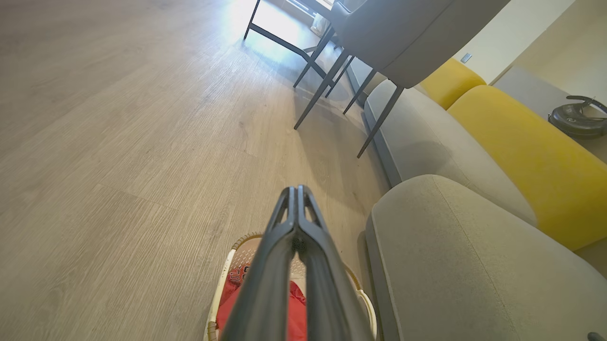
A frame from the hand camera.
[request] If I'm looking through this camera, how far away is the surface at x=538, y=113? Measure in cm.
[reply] 169.0 centimetres
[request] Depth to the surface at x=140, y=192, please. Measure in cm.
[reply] 55.8 centimetres
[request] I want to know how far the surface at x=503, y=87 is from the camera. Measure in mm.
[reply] 1944 millimetres
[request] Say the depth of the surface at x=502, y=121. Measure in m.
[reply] 1.474 metres
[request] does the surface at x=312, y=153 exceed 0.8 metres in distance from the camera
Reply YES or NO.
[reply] YES
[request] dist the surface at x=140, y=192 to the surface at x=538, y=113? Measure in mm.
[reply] 2526 millimetres
